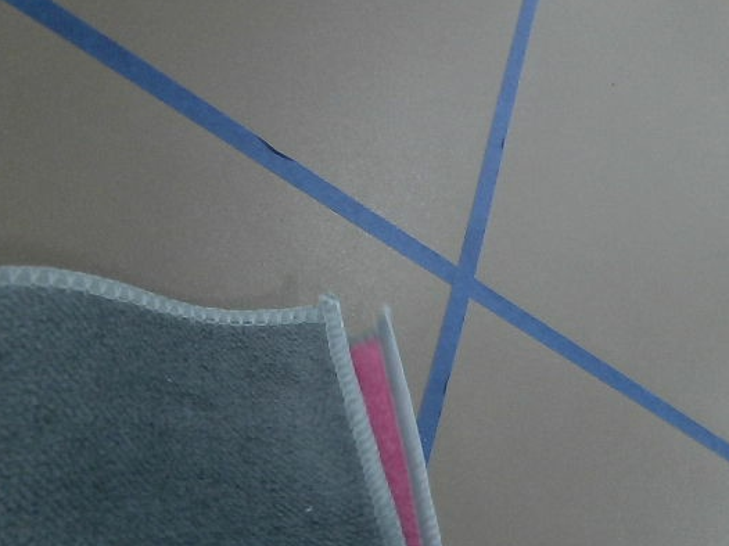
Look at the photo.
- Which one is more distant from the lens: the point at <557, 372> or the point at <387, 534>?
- The point at <557, 372> sits farther back.
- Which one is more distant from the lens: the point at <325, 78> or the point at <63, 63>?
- The point at <325, 78> sits farther back.
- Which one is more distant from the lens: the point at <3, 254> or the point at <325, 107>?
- The point at <325, 107> sits farther back.
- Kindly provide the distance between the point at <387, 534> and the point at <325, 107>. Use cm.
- Estimated: 16.4 cm.
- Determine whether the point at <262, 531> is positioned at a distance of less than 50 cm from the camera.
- Yes.
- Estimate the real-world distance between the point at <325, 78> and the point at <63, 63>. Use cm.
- The distance is about 9.9 cm.
